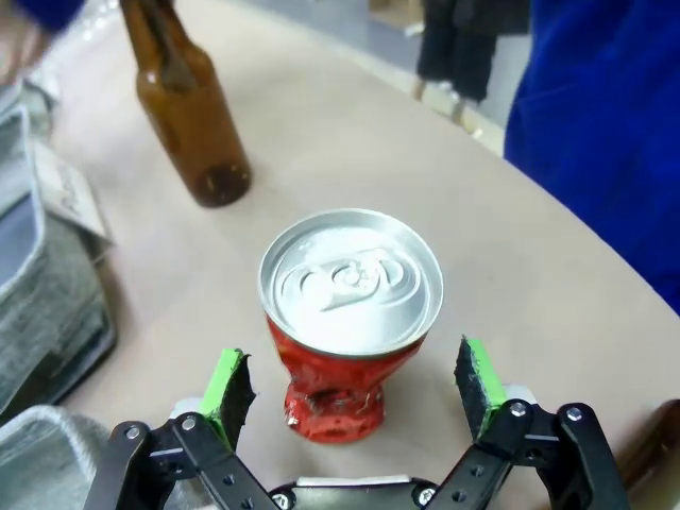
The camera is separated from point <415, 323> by 11cm.
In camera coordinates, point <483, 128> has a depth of 155cm.
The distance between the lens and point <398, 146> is 31cm.
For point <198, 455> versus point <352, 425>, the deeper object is point <352, 425>.
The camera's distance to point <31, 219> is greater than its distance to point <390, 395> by 10cm.
